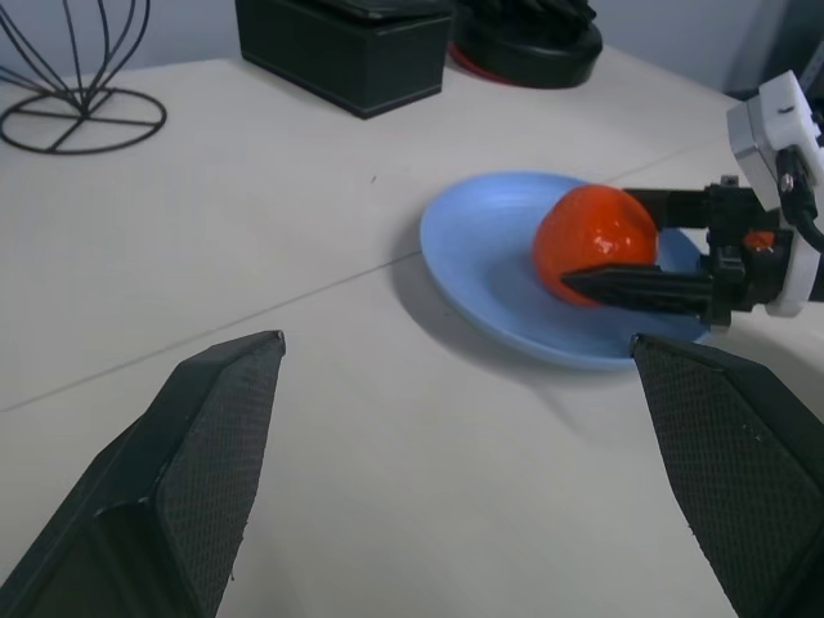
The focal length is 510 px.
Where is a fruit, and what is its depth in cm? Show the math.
Location: (599, 225)
Endpoints: (541, 279), (640, 205)
Apparent size = √((640 - 541)² + (279 - 205)²) = 124 px
Actual size ≈ 7.0 cm
Distance = focal length × actual size / apparent size = 510 × 7.0 / 124 = 28.8 cm
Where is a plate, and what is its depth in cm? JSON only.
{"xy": [479, 225], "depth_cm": 37.4}
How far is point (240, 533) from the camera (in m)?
0.078
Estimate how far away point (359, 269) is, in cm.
33.7
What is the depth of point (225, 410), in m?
0.074
